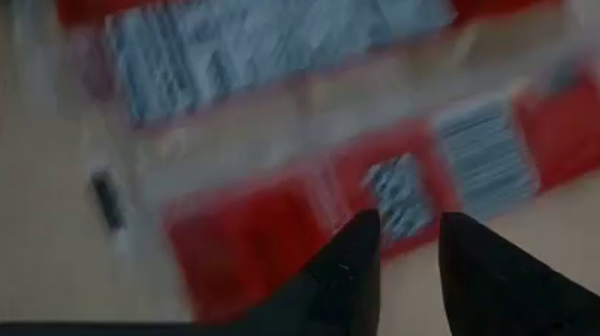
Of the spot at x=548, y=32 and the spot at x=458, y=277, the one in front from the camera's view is the spot at x=458, y=277.
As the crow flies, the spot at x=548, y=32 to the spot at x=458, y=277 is 14.2 cm.
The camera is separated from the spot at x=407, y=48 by 17.5 cm.
